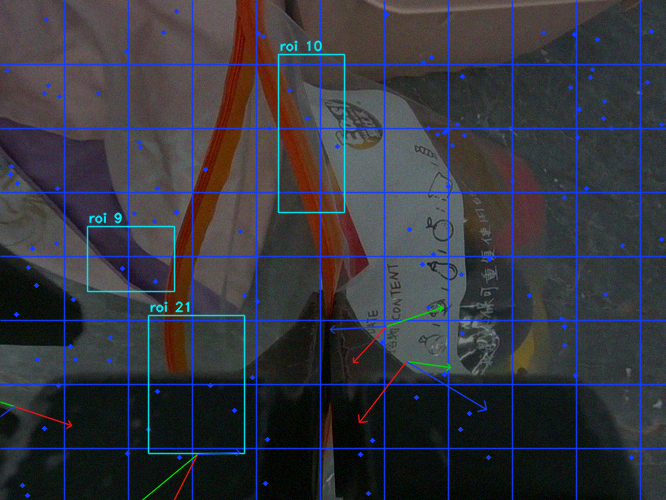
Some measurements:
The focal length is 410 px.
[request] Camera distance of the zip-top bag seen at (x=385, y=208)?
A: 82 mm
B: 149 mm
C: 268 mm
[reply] B
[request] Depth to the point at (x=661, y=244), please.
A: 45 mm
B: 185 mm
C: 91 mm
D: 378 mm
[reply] D
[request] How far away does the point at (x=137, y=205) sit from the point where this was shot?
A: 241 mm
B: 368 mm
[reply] A
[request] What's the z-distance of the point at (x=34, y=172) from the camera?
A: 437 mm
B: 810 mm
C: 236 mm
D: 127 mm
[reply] C
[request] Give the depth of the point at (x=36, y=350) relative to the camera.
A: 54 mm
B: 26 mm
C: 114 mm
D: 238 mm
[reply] D
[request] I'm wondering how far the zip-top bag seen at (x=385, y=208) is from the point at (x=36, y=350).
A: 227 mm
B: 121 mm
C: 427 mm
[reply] A
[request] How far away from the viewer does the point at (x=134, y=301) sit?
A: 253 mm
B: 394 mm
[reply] A
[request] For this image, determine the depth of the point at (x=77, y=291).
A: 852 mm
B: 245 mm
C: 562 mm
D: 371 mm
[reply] B
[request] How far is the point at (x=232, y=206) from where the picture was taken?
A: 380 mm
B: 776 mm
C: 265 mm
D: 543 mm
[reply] C
